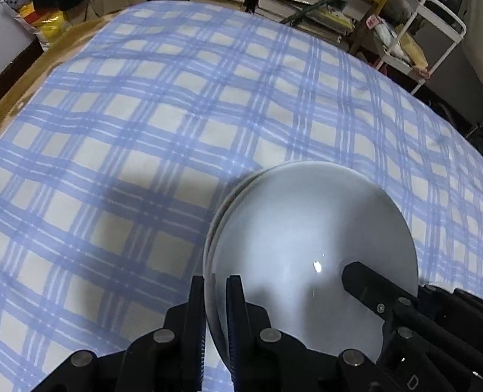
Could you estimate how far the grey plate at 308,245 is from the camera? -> 14.6 centimetres
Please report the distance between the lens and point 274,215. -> 13.6 centimetres
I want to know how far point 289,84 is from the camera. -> 29.8 centimetres
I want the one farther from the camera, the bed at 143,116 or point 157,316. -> the bed at 143,116
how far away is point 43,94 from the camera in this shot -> 23.8 centimetres
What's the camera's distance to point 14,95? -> 29.3 centimetres
